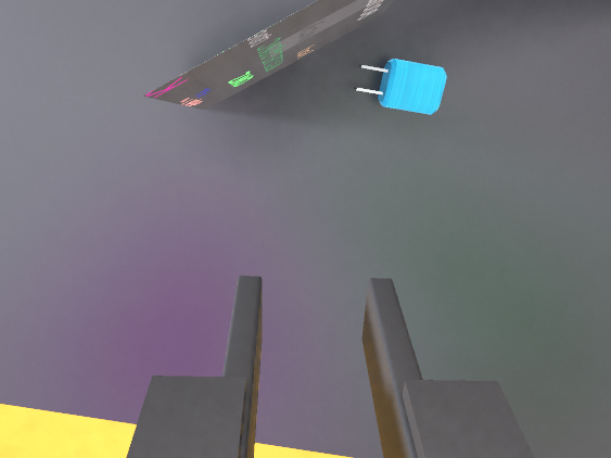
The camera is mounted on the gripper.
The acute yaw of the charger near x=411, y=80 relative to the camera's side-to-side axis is 11 deg.
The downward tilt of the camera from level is 68 deg.
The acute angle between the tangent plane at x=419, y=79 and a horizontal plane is 2 deg.
